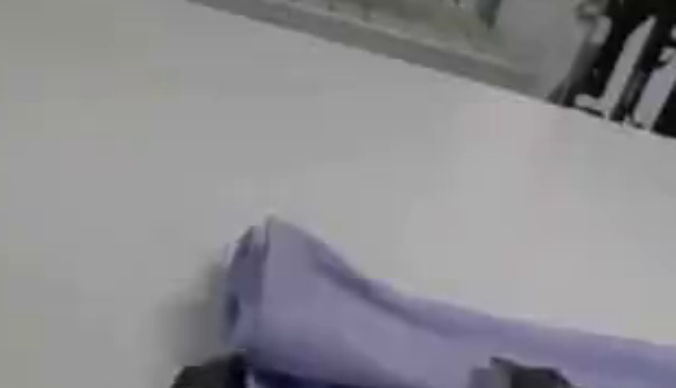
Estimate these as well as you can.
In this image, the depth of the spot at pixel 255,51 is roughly 21.6 inches.
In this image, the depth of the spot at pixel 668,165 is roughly 23.9 inches.
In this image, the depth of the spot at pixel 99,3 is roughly 21.5 inches.
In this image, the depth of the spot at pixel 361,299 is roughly 10.6 inches.
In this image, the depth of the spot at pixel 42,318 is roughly 9.0 inches.
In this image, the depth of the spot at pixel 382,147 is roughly 17.7 inches.
